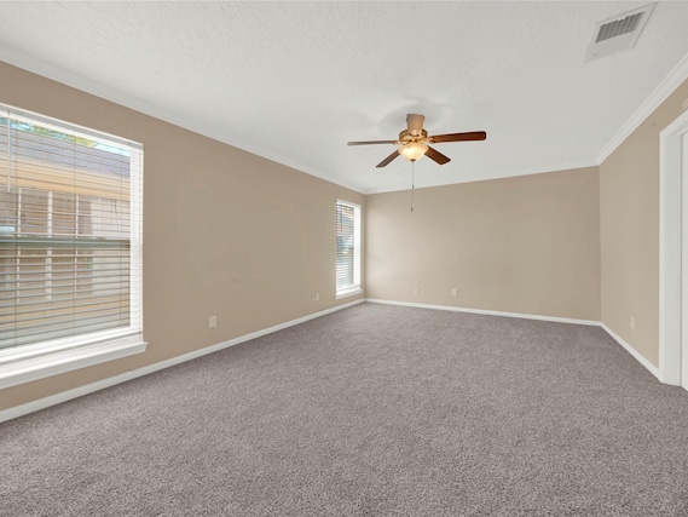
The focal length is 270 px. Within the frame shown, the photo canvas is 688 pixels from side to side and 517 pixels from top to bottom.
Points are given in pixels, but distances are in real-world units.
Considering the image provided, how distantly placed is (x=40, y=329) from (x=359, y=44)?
311cm

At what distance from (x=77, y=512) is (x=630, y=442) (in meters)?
2.89

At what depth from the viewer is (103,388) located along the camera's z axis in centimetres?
244

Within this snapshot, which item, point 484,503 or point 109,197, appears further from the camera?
point 109,197

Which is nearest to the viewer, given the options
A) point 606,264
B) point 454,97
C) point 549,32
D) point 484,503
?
point 484,503

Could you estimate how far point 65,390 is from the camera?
225cm

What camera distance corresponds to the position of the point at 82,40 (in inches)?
74.2

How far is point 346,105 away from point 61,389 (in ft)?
10.8

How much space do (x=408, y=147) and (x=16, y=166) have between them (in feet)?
9.94

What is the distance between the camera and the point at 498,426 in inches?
68.4

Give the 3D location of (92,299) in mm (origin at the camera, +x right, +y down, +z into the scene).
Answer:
(-2119, 349, 2447)

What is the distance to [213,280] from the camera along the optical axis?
3239mm

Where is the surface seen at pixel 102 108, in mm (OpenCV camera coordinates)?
(-2037, -1273, 2442)

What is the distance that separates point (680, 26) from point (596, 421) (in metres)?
2.53

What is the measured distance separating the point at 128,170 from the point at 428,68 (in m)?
2.74

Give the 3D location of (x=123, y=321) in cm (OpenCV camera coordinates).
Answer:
(-201, 58, 264)

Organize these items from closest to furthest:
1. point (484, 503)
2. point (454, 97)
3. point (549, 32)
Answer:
1. point (484, 503)
2. point (549, 32)
3. point (454, 97)

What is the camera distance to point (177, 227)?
2.91 metres

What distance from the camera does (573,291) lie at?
4.06 meters

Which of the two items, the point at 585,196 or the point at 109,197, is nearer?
the point at 109,197

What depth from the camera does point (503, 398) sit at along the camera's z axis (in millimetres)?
2062

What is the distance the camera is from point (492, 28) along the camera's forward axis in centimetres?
160

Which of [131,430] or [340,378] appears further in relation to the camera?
[340,378]
